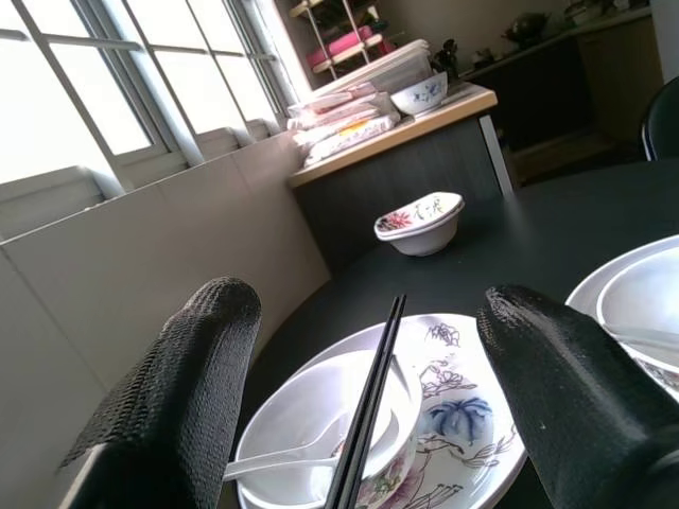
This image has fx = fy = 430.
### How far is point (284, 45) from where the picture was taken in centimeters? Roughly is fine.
109cm

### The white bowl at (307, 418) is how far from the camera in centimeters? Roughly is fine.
33cm

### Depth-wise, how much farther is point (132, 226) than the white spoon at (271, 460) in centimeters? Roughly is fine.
15cm

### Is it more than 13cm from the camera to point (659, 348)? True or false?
True

